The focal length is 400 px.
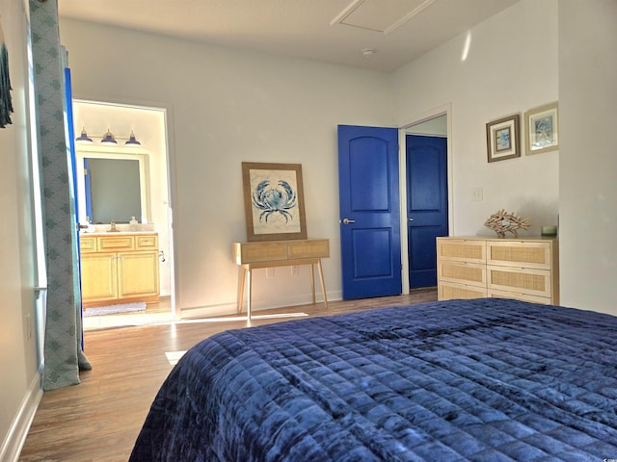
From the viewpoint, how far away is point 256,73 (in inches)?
178

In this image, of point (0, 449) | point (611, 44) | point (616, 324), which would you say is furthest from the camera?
point (611, 44)

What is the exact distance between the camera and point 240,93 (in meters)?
4.44

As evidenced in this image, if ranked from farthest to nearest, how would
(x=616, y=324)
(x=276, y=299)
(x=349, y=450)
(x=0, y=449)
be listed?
(x=276, y=299) > (x=0, y=449) > (x=616, y=324) > (x=349, y=450)

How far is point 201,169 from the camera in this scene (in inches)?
167

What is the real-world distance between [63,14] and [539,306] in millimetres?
4291

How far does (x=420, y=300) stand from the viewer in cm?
471

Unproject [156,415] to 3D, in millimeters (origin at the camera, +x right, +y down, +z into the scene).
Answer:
(-458, 557, 1222)

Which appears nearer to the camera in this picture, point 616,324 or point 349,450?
point 349,450

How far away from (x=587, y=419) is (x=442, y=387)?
220mm

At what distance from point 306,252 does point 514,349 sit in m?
3.44

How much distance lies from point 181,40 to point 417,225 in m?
3.70

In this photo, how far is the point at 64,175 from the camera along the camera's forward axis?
2.57m

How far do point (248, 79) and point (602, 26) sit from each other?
3.20 meters

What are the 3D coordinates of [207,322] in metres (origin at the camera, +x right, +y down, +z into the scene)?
(-0.99, 0.90, 3.96)

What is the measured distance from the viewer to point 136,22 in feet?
12.3

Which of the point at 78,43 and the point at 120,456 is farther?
the point at 78,43

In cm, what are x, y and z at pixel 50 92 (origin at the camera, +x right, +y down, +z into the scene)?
(-162, -87, 255)

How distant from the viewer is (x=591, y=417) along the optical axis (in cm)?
63

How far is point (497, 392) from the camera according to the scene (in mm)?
720

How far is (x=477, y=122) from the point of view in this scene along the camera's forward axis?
4.05 m

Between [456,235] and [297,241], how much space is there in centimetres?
171
